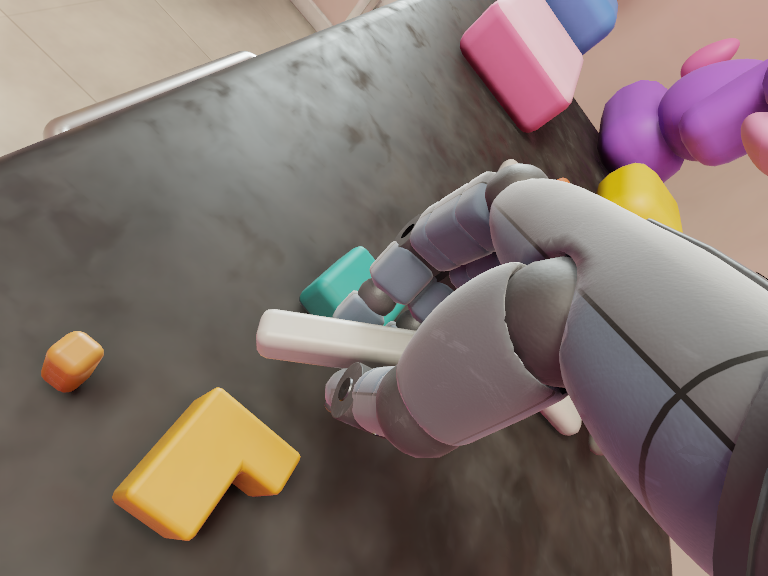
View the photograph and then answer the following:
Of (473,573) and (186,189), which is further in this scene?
(473,573)

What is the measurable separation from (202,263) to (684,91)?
761 mm

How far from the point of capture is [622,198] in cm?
59.2

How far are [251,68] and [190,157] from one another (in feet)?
0.343

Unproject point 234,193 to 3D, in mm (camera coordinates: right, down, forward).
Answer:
(-90, -57, 255)

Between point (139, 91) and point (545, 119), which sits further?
point (545, 119)

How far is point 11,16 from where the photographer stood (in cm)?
106.1

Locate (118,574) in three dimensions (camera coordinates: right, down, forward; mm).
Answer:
(-99, 107, 158)

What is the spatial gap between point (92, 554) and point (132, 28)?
61.44 inches

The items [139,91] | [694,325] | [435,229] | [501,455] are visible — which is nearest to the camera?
[694,325]

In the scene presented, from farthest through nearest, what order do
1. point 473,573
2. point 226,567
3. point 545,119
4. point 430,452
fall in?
point 545,119, point 473,573, point 226,567, point 430,452

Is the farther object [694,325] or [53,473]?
[53,473]

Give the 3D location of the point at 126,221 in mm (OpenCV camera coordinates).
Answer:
(-126, -33, 208)

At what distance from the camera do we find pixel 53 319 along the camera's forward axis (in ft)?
0.574

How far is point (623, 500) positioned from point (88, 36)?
5.169 ft

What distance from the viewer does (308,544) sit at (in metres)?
0.206

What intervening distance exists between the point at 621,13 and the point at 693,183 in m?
0.623

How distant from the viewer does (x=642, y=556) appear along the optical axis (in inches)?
15.29

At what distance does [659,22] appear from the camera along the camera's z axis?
4.626 ft

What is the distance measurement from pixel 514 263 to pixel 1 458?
186mm

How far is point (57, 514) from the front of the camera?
6.07 inches

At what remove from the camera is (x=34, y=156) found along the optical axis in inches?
7.69

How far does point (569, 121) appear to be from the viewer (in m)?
0.777
